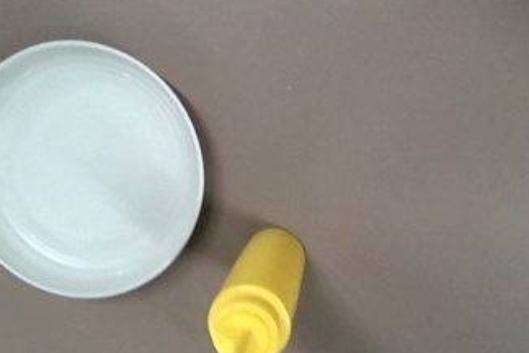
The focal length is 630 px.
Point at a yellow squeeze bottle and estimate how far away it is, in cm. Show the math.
Position in the image: (255, 304)
Edges: (209, 330), (281, 350)
Span in pixels = sqrt((281 - 209)^2 + (350 - 330)^2) = 75 px
Physical span: about 4.2 cm
Distance = focal length * physical span / span in pixels = 630 * 4.2 / 75 = 35.3 cm
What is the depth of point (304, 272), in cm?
49.8
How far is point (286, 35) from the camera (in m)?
0.474
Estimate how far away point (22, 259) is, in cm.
50.2
